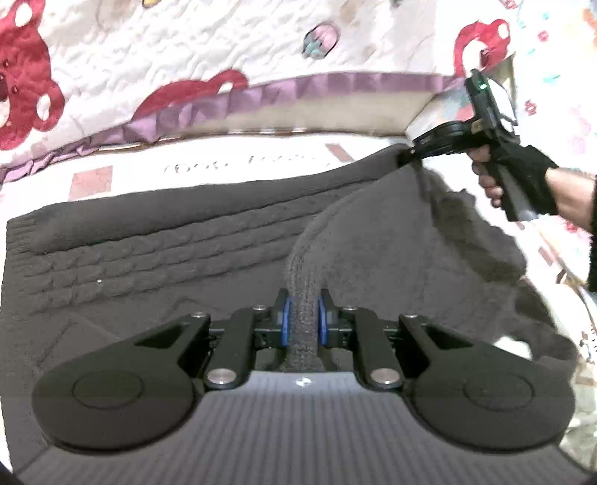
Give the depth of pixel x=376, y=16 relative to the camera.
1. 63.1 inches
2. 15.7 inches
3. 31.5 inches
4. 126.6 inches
2
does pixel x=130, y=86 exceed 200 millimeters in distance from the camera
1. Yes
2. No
1
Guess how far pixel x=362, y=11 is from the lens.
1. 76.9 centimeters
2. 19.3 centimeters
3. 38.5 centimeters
3
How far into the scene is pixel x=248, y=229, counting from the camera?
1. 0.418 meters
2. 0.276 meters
2
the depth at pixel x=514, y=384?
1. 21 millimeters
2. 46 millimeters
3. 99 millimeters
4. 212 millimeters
2
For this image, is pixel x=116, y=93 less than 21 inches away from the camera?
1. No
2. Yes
2
